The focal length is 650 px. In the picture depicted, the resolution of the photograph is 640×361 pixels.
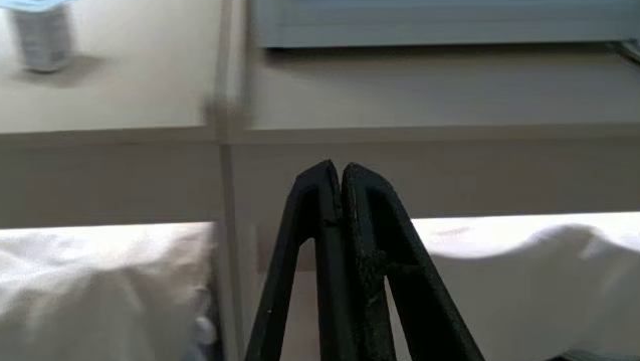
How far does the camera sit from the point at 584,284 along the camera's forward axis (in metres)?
0.823

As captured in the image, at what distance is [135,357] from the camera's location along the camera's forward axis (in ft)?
2.599

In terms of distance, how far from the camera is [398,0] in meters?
0.612

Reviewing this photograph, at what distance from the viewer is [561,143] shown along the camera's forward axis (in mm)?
560

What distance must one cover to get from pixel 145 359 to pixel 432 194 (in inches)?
17.19

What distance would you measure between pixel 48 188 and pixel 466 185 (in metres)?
0.357

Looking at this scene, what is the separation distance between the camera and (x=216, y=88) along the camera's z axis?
0.522 m

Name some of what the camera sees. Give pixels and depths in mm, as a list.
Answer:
- cup [42,26]: 569 mm

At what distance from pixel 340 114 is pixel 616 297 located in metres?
0.489

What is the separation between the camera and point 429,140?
0.547m

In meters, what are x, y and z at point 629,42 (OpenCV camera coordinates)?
(0.293, -0.130, 0.648)

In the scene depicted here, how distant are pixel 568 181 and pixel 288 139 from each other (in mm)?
250

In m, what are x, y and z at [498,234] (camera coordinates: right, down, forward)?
(0.217, 0.068, 0.814)

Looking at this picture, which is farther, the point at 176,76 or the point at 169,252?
the point at 169,252

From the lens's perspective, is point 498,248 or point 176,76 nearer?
point 176,76

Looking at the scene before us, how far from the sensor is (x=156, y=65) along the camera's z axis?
61.1cm

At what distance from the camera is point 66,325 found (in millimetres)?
783
